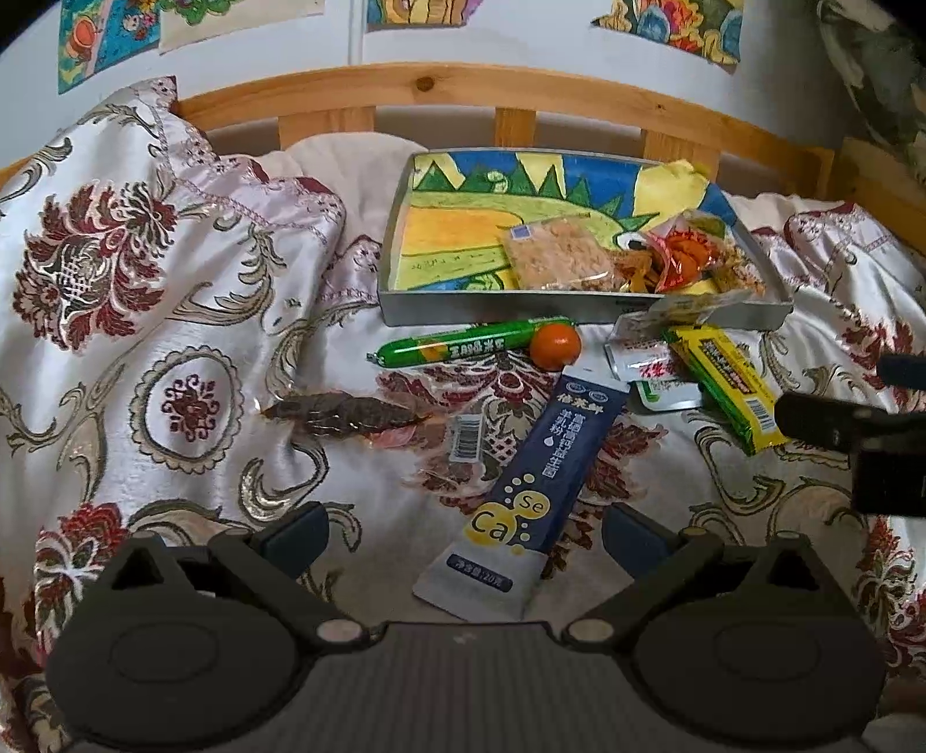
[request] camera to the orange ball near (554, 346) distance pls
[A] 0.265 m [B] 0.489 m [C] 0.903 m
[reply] A
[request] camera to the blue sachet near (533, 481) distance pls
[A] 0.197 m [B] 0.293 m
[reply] A
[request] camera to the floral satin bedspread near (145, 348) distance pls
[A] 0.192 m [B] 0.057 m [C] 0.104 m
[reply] A
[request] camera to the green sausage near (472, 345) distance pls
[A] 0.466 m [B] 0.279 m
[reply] B
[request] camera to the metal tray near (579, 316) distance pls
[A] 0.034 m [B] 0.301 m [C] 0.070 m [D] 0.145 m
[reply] B
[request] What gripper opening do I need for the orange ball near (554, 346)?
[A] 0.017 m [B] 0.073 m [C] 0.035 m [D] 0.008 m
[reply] C
